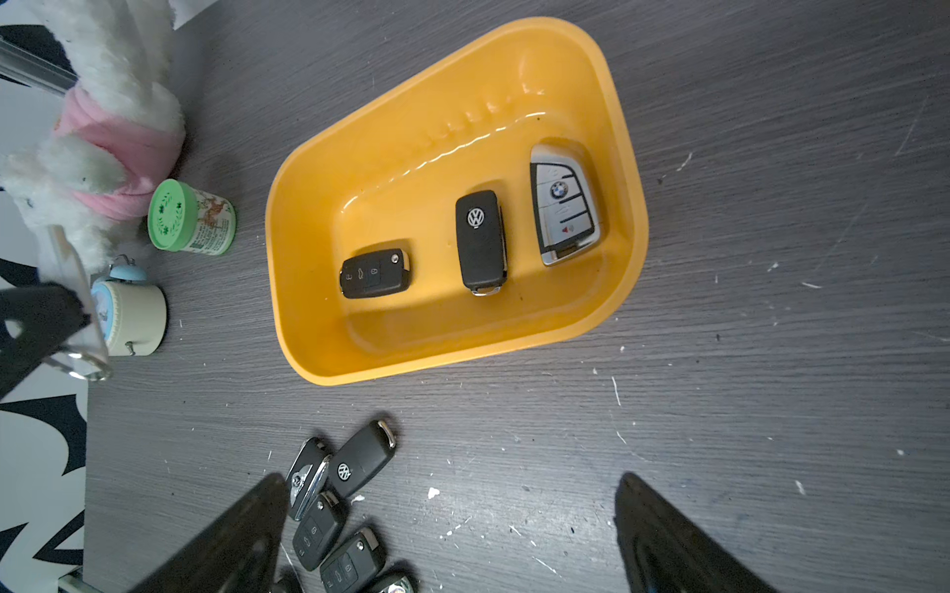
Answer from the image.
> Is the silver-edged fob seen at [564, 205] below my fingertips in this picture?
no
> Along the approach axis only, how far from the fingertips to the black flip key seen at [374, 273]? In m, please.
0.18 metres
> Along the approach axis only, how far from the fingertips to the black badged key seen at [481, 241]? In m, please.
0.16 metres
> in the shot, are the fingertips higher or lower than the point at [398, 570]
higher
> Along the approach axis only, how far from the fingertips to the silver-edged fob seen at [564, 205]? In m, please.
0.15 metres
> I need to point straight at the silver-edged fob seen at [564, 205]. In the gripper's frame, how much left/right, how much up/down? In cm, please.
6 centimetres right, then 4 centimetres up
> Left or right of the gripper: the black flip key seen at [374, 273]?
left
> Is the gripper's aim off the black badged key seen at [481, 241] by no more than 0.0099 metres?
no
